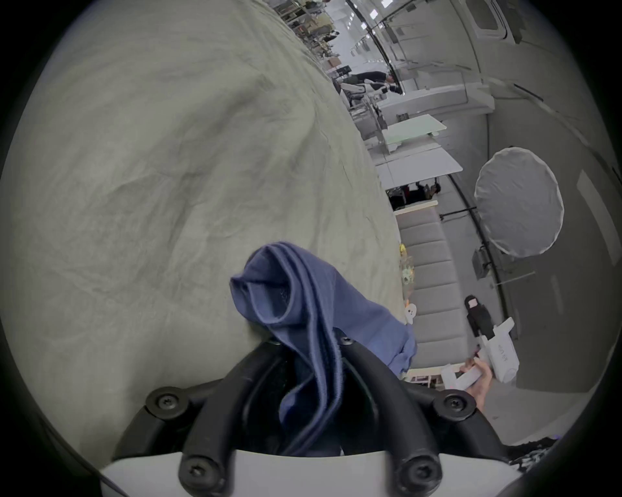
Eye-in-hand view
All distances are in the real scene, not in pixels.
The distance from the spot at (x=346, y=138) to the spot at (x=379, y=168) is 330 cm.
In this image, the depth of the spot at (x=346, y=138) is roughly 45 cm.
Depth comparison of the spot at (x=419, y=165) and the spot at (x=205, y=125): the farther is the spot at (x=419, y=165).
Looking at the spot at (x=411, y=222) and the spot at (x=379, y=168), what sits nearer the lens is the spot at (x=411, y=222).
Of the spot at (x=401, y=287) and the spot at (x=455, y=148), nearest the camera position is the spot at (x=401, y=287).
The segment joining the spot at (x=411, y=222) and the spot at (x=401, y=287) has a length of 68 cm.
